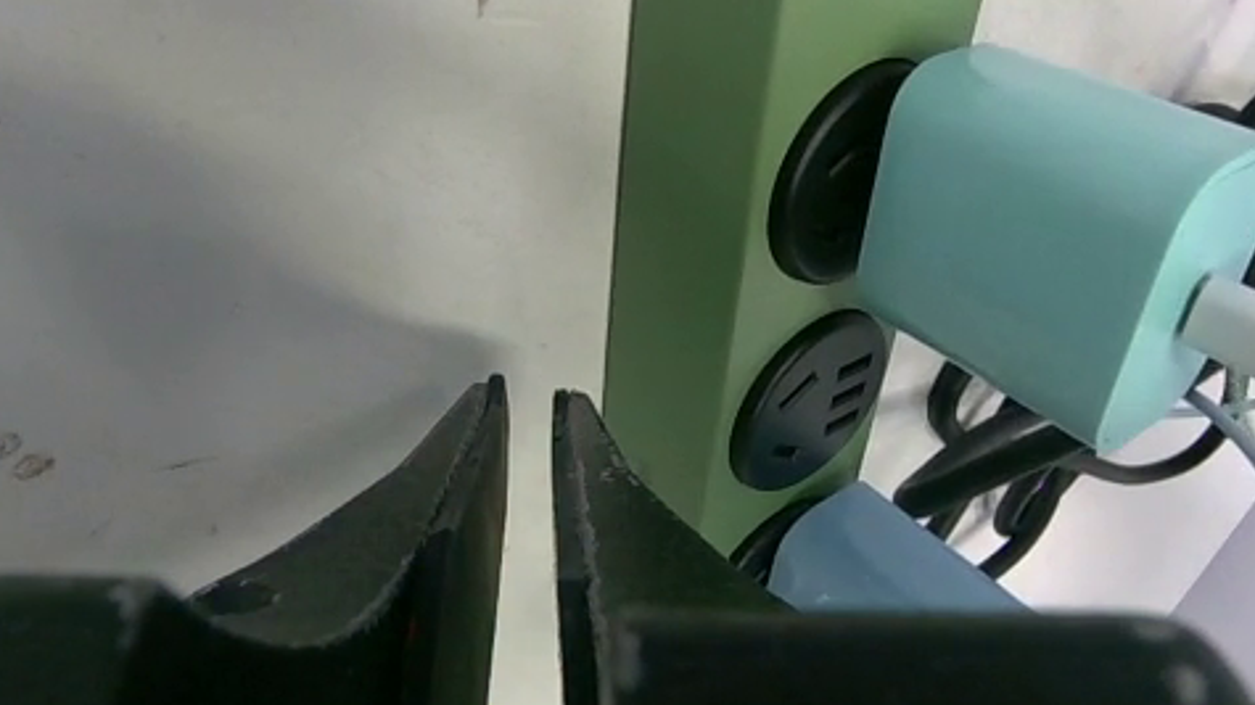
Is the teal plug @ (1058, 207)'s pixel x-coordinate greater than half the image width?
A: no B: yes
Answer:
B
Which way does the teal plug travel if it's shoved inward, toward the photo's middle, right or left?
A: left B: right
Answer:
A
